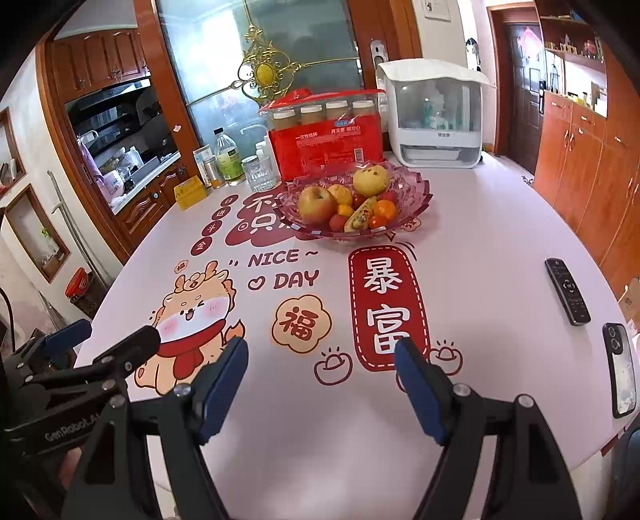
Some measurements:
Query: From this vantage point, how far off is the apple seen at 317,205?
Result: I'd estimate 398 millimeters.
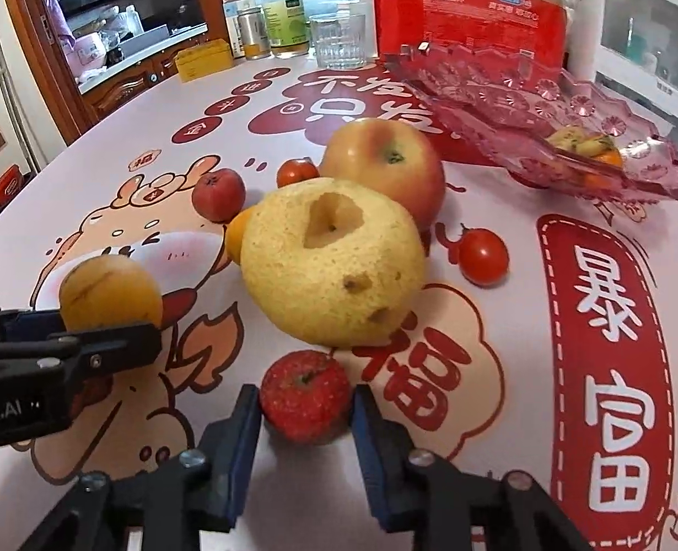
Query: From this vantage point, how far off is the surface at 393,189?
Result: I'd estimate 151 millimeters.
